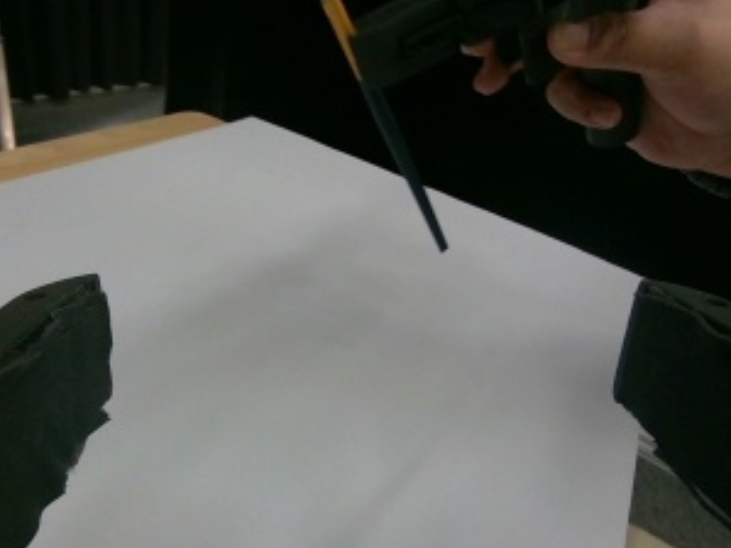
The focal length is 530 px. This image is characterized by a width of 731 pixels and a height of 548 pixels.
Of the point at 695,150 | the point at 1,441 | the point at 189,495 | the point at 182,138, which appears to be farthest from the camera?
the point at 182,138

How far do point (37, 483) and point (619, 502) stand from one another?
0.31 meters

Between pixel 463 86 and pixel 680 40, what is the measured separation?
0.92 m

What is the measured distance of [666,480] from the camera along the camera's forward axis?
0.33 metres

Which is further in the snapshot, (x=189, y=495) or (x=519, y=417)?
(x=519, y=417)

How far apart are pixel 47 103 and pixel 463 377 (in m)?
2.41

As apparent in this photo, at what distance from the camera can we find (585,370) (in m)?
0.40

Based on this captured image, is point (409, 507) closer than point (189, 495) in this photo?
No

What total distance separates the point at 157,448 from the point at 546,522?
7.86 inches

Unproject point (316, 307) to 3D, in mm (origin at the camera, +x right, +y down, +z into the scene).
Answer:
(-36, 24, 381)

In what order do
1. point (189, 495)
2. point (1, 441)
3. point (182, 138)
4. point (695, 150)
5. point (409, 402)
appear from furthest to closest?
point (182, 138)
point (409, 402)
point (695, 150)
point (189, 495)
point (1, 441)

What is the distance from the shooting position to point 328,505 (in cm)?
25.2

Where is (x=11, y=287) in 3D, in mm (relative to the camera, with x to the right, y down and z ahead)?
(-225, 8, 315)

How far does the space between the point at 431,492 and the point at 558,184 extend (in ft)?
2.81

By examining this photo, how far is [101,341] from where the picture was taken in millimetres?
82

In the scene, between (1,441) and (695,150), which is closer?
(1,441)

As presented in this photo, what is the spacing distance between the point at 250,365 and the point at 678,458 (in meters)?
0.26

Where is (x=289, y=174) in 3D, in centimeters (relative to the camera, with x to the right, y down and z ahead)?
(-8.2, -10.5, 56.2)

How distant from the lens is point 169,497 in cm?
23.3

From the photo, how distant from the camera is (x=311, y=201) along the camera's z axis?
1.704 ft

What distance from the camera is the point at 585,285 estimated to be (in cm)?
50.9

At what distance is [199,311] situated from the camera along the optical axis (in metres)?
0.34

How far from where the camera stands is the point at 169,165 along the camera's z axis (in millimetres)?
514
